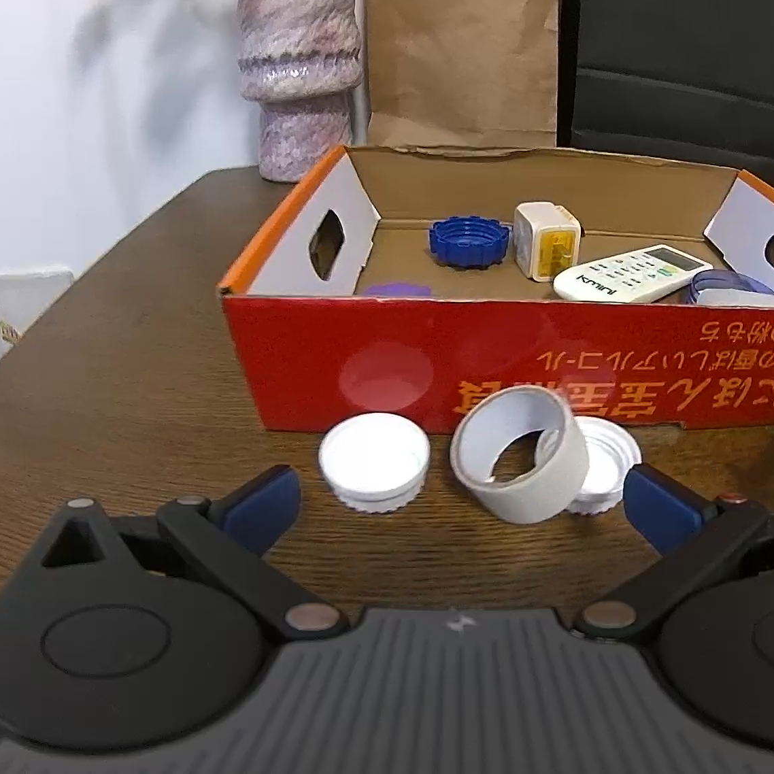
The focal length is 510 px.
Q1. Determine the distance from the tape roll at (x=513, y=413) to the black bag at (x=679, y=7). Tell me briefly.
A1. roughly 17.6 inches

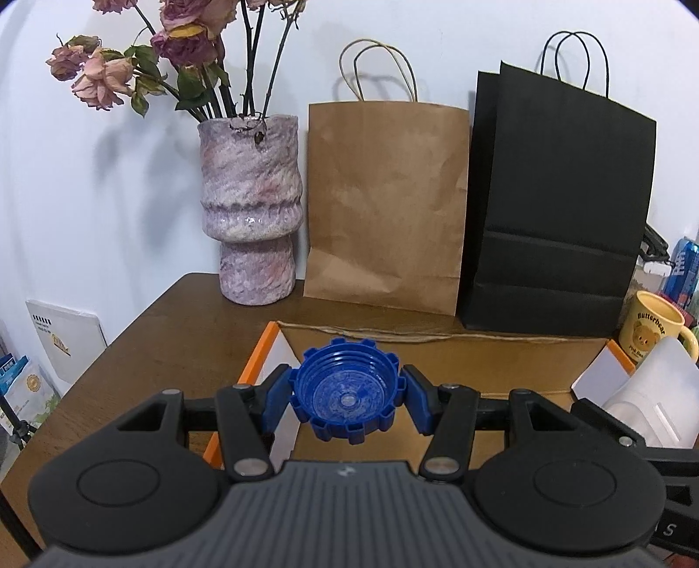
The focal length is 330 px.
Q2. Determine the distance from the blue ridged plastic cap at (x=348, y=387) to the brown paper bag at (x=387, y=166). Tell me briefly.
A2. roughly 11.8 inches

